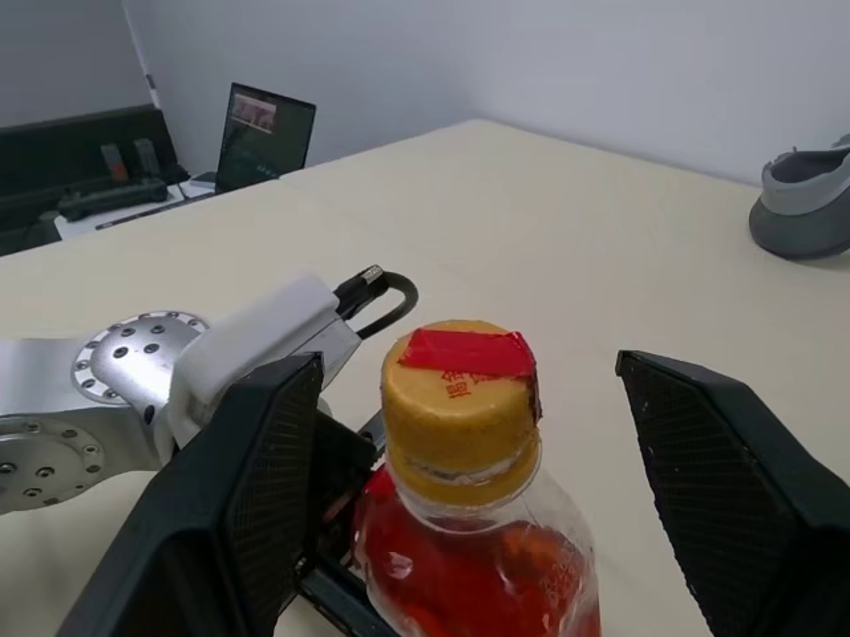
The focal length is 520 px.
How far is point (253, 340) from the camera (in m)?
0.127
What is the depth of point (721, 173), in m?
0.604
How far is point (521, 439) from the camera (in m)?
0.090
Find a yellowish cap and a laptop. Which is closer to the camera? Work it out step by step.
Yellowish cap: pixel (461, 430), depth ≈ 8.4 cm
Laptop: pixel (267, 125), depth ≈ 89.8 cm
Compare the depths: 8.4 < 89.8
Closer to the camera: yellowish cap
